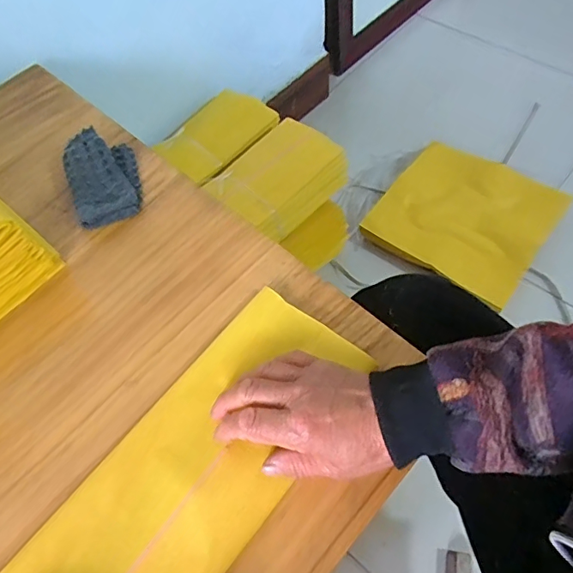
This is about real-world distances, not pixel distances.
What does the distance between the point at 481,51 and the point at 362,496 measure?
1.23 meters

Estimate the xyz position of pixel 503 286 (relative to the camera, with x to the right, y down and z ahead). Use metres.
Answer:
(0.406, 0.001, 0.900)

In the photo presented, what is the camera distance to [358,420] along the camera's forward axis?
0.32 meters

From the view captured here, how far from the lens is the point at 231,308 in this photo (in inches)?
17.11

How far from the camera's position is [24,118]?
57.1 centimetres

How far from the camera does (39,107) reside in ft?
1.89

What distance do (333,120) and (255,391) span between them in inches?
50.97

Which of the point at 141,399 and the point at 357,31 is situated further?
the point at 357,31

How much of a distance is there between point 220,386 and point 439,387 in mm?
178

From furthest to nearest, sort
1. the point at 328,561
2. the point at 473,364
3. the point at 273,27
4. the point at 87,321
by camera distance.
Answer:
the point at 273,27 > the point at 87,321 > the point at 328,561 > the point at 473,364

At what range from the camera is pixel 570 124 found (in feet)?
4.07

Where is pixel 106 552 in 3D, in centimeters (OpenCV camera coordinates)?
(-12.6, 18.7, 33.8)

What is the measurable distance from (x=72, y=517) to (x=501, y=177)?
36.48 inches

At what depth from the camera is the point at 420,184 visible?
966 mm

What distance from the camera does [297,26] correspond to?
1.02 meters

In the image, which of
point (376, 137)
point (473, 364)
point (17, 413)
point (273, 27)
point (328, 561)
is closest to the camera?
point (473, 364)

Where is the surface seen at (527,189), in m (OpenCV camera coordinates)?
(0.473, -0.191, 0.943)

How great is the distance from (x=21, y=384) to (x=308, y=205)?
0.49 metres

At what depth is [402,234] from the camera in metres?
0.93

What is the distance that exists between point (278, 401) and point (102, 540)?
16.2cm

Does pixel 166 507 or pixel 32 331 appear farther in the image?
pixel 32 331

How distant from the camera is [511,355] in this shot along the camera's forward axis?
0.967ft
